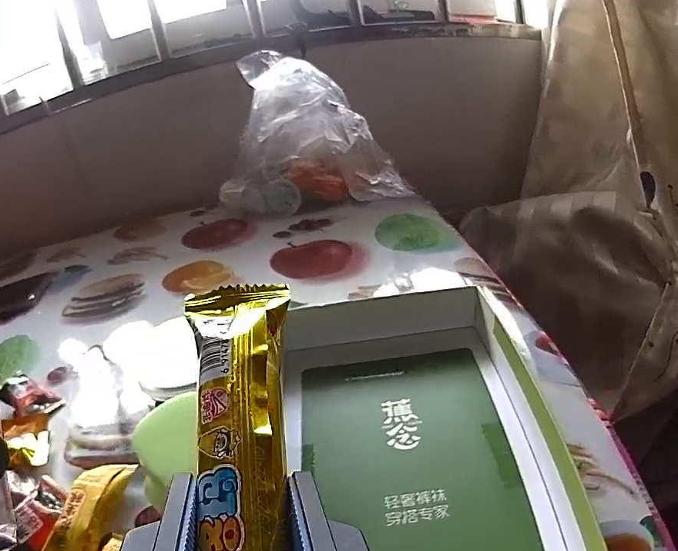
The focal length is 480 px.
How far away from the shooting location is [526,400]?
0.812ft

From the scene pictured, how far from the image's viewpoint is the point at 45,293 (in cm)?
48.7

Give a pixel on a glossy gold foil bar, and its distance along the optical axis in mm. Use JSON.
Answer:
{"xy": [239, 456], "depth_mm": 104}

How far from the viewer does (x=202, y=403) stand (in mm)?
116

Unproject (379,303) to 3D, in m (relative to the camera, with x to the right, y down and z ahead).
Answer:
(0.028, 0.018, 0.325)

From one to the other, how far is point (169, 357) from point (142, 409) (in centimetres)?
7.5

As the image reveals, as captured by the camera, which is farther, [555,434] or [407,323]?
[407,323]

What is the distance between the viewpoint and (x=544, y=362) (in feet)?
1.000

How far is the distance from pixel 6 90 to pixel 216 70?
34.2cm

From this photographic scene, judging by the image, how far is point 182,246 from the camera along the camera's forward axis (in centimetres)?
54.1

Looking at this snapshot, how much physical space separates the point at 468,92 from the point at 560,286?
315 millimetres

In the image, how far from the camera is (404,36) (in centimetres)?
64.1

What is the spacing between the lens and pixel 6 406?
308 millimetres

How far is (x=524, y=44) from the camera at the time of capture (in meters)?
0.660

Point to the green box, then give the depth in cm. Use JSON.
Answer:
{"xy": [424, 456], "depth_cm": 24.3}

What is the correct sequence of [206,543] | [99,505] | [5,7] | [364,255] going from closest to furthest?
1. [206,543]
2. [99,505]
3. [364,255]
4. [5,7]

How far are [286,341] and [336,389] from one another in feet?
0.171

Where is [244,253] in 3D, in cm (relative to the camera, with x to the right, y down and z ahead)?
(-9.9, -2.5, 49.9)
